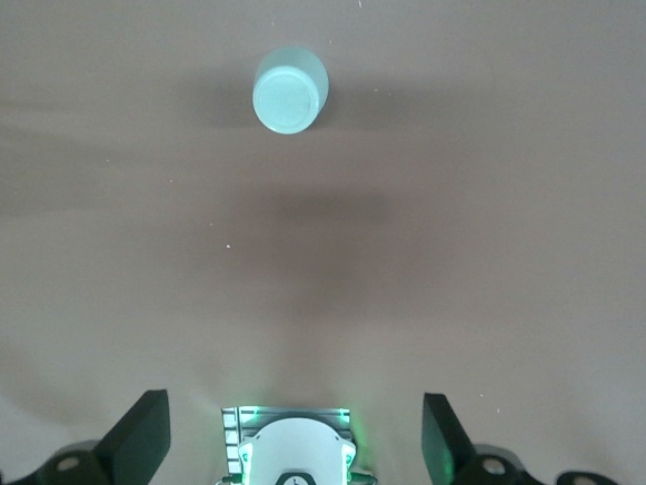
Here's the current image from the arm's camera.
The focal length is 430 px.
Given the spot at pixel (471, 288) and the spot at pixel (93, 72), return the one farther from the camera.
the spot at pixel (471, 288)
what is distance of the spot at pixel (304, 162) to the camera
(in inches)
18.6 inches
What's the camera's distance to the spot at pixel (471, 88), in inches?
17.1 inches
